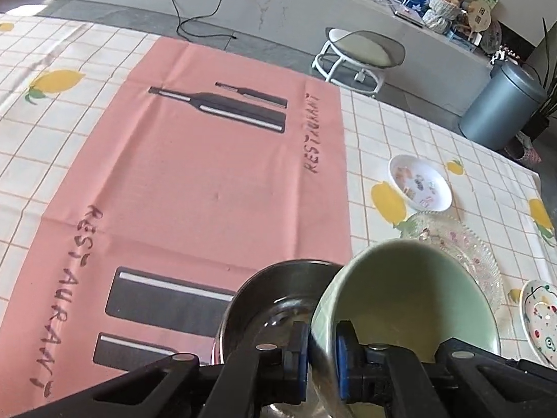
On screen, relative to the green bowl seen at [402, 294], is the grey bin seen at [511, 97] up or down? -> Up
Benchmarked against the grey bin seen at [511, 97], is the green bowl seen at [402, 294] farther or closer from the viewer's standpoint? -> Closer
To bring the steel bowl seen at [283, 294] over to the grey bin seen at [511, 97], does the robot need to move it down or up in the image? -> Up
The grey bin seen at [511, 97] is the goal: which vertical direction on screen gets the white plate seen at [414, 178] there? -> Up
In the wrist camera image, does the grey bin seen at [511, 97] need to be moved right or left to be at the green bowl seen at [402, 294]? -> Left
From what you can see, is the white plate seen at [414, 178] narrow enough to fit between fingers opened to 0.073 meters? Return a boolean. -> False
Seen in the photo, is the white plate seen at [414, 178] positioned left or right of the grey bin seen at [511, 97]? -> Left
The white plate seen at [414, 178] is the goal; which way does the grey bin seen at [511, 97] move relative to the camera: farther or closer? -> Closer
